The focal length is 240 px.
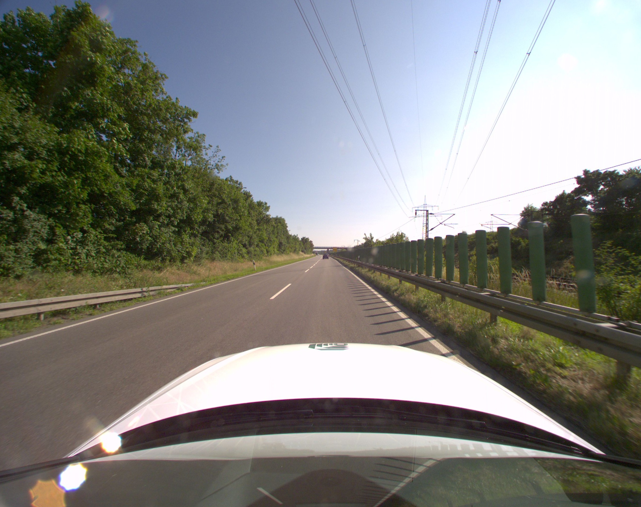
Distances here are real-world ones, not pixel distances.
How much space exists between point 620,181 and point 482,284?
138 ft

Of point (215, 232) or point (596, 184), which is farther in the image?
point (596, 184)

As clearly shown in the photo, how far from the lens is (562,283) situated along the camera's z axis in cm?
650

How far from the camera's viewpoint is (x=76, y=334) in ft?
15.7

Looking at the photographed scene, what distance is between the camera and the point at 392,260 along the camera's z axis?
38.3 ft

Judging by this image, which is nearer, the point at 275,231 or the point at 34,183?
the point at 34,183

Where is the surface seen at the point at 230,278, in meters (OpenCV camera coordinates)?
(-6.15, 1.68, 15.53)

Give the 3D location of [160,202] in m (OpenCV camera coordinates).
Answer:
(-9.17, -2.74, 13.38)

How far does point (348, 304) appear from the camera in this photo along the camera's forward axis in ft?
23.7

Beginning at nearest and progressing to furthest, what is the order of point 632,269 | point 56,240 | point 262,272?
point 56,240
point 262,272
point 632,269

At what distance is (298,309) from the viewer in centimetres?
653

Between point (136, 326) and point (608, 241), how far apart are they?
45557mm

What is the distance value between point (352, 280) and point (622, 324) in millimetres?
10687

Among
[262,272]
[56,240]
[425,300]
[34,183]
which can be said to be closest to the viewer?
[425,300]

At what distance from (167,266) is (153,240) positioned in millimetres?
1658

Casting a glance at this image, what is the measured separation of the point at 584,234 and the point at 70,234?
15.1 meters

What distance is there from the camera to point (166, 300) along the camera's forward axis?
822 centimetres

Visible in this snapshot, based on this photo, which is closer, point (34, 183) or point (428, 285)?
point (428, 285)

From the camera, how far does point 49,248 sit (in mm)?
8905

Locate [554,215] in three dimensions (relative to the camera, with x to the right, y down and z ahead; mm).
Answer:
(36019, -5724, 37700)

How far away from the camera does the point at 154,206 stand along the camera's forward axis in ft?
42.0

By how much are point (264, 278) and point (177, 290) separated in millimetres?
5694

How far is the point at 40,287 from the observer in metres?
7.86
